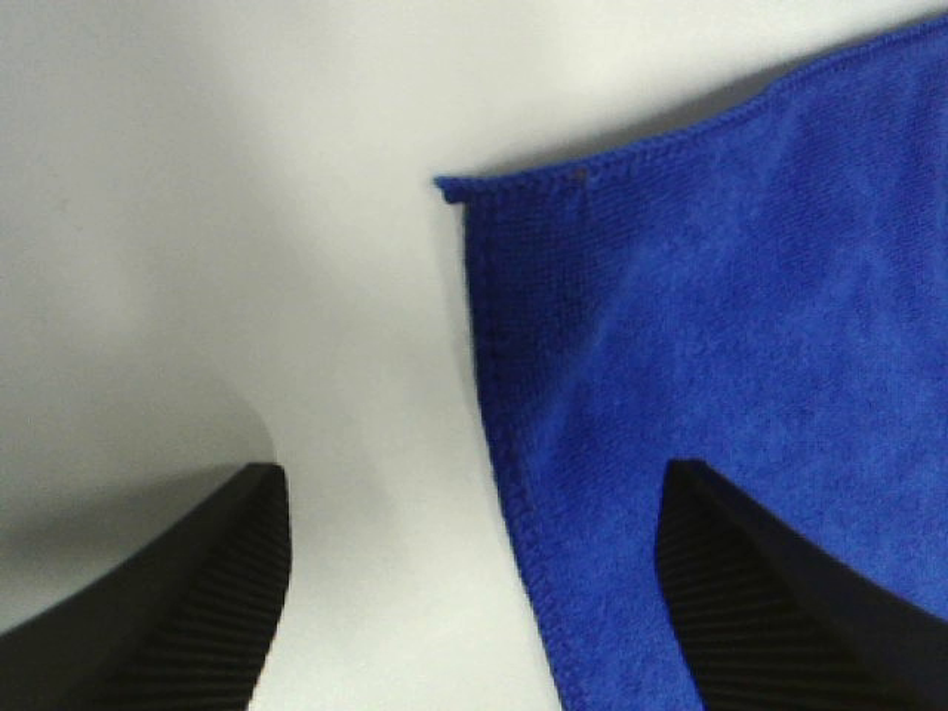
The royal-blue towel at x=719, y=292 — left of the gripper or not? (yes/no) No
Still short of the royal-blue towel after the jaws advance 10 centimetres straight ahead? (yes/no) No
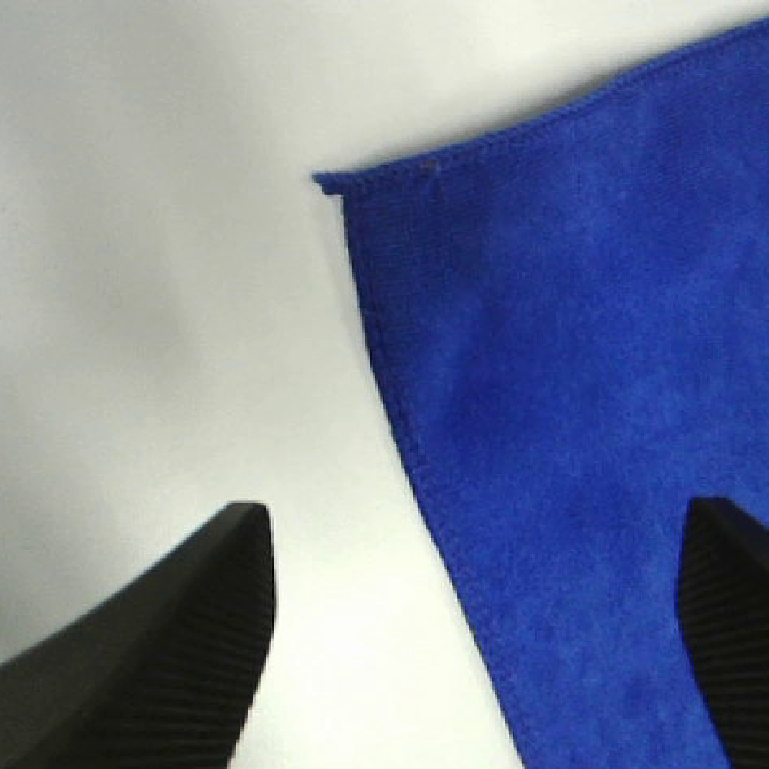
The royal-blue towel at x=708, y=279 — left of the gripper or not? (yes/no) No
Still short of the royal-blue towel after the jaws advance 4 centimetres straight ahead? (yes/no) Yes
